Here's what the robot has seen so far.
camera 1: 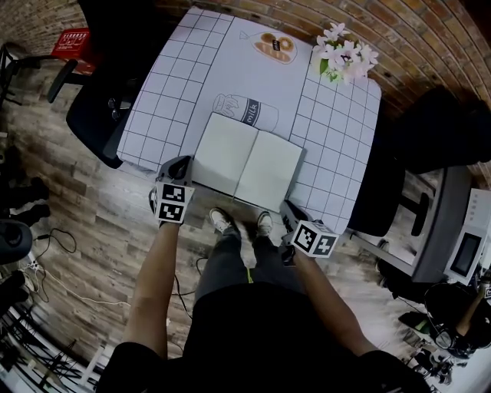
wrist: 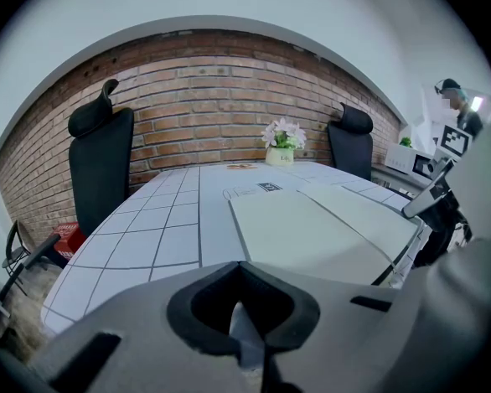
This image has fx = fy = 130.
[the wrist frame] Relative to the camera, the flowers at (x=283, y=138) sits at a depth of 472 millimeters.
